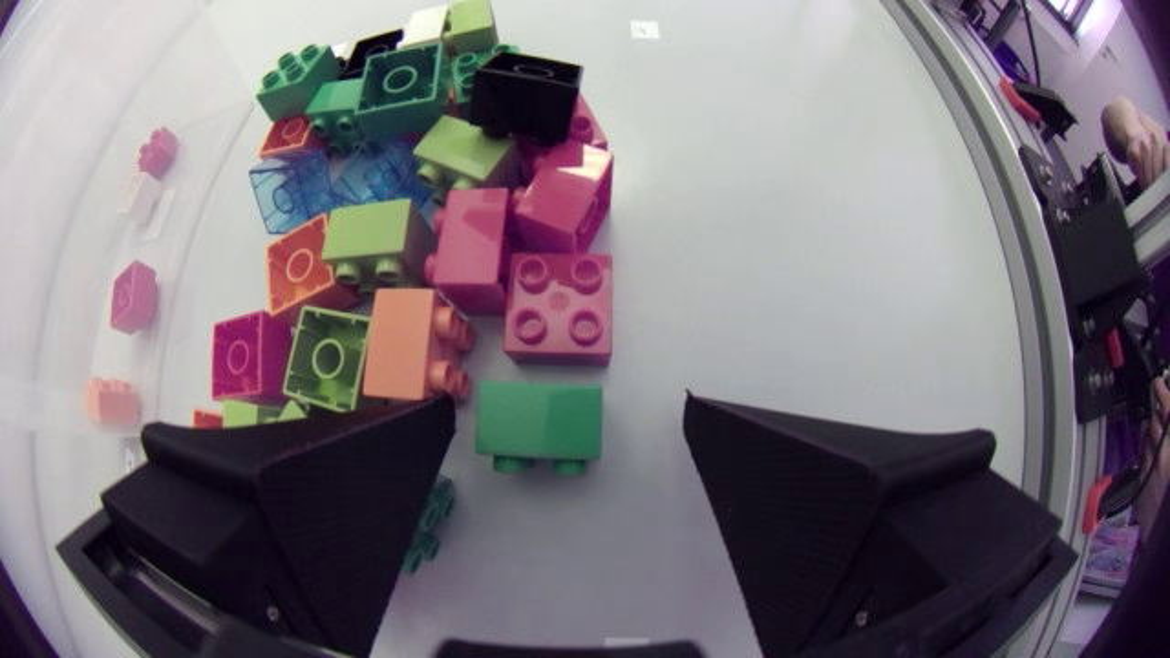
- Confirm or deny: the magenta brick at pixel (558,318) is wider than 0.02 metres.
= yes
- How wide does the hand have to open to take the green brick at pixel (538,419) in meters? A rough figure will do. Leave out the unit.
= 0.02
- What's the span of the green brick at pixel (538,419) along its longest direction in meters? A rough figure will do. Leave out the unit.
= 0.03
